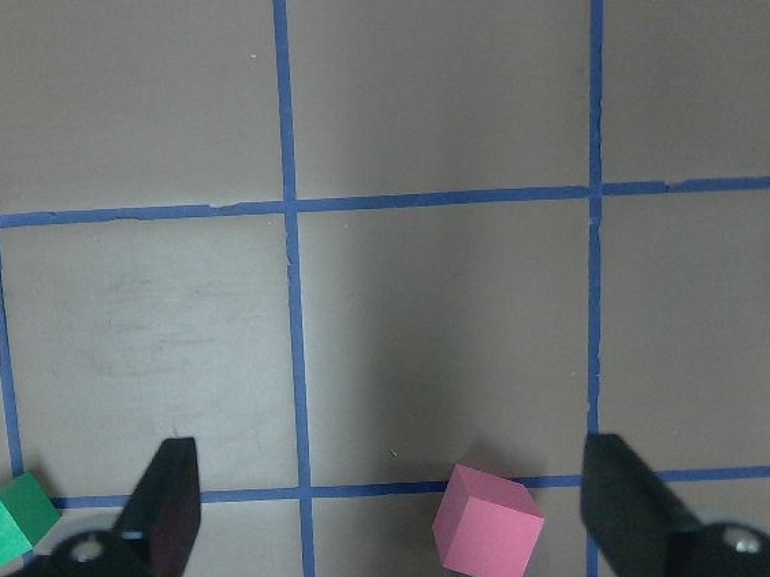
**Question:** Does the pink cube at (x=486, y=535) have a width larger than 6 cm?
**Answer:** yes

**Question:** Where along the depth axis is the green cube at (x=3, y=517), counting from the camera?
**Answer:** 49.2 cm

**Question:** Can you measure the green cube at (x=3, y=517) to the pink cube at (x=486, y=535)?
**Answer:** 36.8 cm

